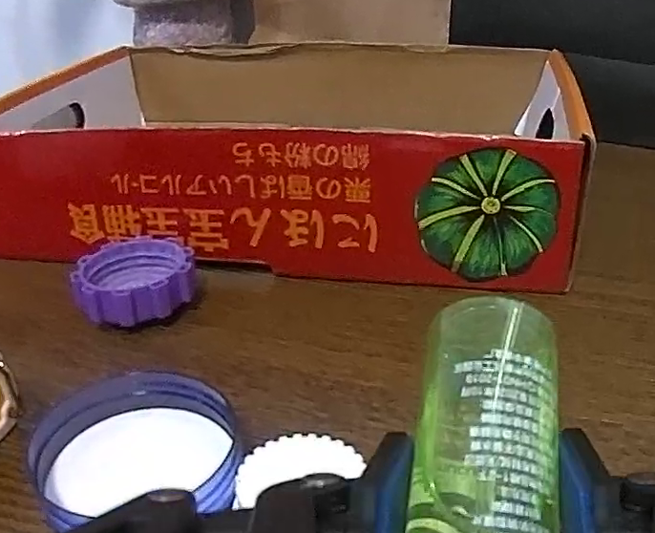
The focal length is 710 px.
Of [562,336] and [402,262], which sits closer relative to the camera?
[562,336]

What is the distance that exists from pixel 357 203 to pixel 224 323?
74mm

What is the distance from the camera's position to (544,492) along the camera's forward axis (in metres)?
0.115

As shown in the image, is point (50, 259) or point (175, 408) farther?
point (50, 259)

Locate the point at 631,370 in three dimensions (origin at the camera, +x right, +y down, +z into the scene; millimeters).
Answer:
(113, 39, 246)

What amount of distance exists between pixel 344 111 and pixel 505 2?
0.147m

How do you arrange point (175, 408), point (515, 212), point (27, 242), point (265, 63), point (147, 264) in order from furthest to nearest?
point (265, 63) → point (27, 242) → point (147, 264) → point (515, 212) → point (175, 408)

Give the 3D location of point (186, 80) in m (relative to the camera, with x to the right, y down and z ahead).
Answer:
(-0.113, -0.142, 0.534)

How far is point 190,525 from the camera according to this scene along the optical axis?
0.089 metres

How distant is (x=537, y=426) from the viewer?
0.122 metres

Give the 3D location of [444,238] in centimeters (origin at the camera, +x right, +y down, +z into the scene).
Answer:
(4.9, -1.2, 29.6)

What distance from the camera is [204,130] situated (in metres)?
0.297

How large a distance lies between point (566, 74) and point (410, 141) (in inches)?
6.19

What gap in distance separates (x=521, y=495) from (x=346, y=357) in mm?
156

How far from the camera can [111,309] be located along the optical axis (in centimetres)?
28.2

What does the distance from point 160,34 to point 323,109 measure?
22.2cm

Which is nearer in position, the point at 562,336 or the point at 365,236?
the point at 562,336

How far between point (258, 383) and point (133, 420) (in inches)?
1.91

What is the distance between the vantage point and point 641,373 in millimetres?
242

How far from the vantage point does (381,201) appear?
0.965 ft

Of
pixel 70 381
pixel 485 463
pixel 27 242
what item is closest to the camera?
pixel 485 463

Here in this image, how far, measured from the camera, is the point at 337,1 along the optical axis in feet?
1.952

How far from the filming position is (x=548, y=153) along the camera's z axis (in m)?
0.268
